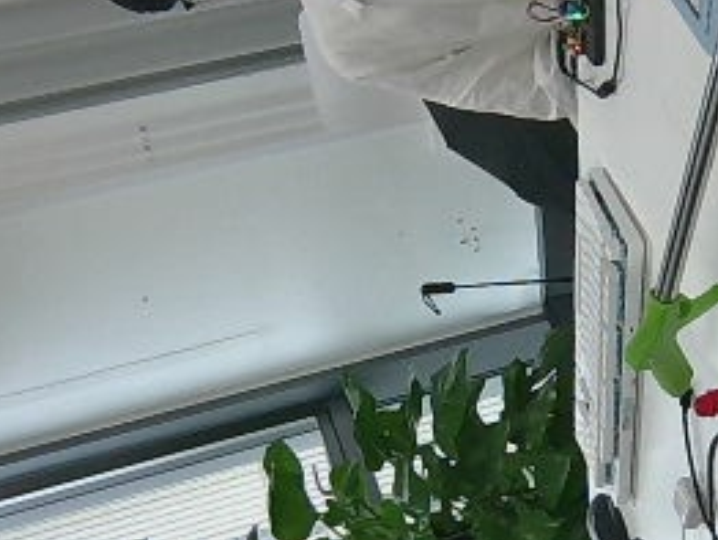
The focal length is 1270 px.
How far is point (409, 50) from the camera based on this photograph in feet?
5.366

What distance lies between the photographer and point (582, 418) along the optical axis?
60.66 inches

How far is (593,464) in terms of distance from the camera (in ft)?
5.068

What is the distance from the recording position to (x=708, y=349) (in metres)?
1.140

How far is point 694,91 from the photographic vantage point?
3.343ft

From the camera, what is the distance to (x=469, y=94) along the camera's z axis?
1689 millimetres

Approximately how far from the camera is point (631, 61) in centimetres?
115.7
